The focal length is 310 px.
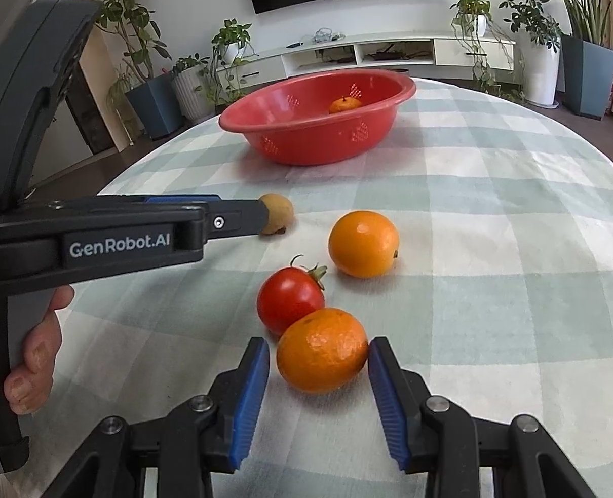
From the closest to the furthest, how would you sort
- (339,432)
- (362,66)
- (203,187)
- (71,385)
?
(339,432), (71,385), (203,187), (362,66)

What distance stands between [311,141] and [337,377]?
0.616 ft

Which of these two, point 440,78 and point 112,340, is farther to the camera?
point 440,78

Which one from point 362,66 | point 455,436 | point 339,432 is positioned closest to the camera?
point 455,436

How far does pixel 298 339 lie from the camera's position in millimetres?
115

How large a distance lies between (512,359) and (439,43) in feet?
6.52

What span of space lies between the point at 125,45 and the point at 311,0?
174.8 cm

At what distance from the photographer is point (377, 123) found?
0.795 ft

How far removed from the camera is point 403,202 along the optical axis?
0.21 metres

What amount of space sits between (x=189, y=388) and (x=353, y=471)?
90 mm

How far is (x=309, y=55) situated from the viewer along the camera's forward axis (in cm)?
200.2

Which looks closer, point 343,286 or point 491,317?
point 491,317

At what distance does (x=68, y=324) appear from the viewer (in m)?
0.20

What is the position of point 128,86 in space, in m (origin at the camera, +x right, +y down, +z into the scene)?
(-1.610, -1.488, 2.200)

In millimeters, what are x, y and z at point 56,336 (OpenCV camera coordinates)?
(-116, 38, 105)

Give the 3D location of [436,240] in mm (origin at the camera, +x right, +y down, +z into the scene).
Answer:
(78, -6, 175)

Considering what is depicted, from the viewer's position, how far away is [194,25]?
75.22 inches

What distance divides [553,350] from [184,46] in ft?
9.34

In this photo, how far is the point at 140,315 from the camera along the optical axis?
0.19 metres

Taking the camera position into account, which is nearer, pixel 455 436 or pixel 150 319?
pixel 455 436

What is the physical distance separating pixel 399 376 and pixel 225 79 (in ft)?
7.76

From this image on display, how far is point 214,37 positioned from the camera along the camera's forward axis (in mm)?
1858

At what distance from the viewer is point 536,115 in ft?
0.97
